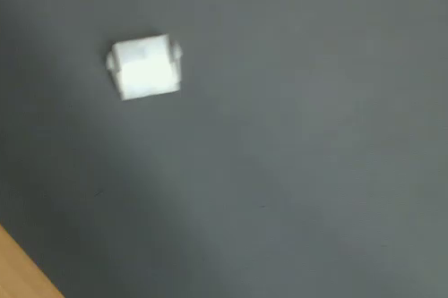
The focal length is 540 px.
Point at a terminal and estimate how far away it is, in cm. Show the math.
Position in the image: (145, 65)
Edge pixels: (109, 73), (180, 60)
Apparent size = √((180 - 109)² + (73 - 60)²) = 72 px
Actual size ≈ 3.4 cm
Depth = focal length · actual size / apparent size = 540 · 3.4 / 72 = 25.5 cm
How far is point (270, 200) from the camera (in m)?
0.281
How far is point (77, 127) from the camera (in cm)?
26.5
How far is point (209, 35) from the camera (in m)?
0.259
